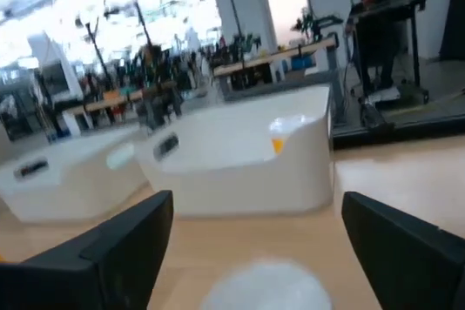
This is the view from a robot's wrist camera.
Ignoring sideways offset, the blurred white cap is ahead of the fingertips along the tool axis by 4.7 cm.
Taken left-right from the claw, the blurred white cap is located 1.0 cm to the right.
